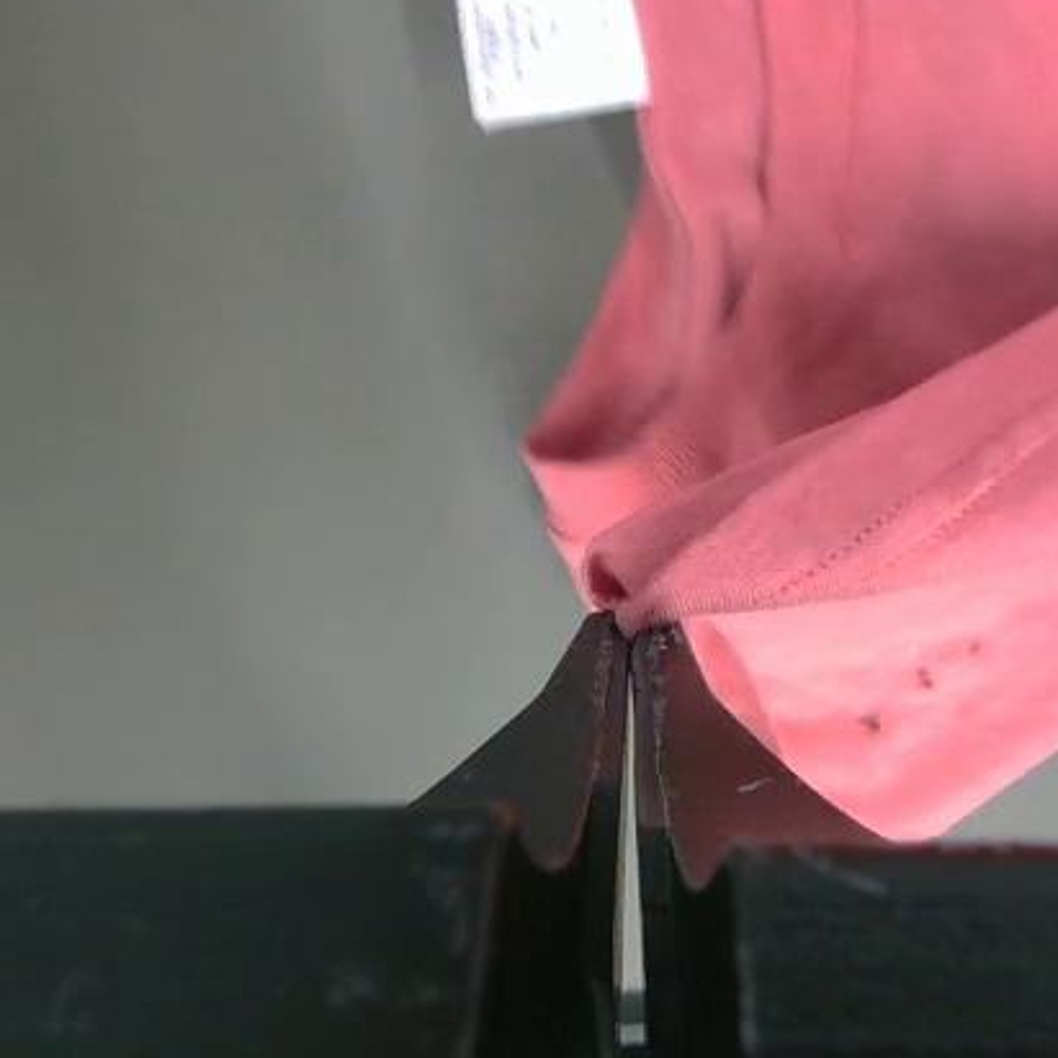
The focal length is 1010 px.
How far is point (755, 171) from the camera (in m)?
0.202
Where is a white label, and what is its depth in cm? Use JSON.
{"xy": [549, 37], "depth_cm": 18.0}
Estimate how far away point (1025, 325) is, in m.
0.191
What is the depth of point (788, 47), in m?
0.197
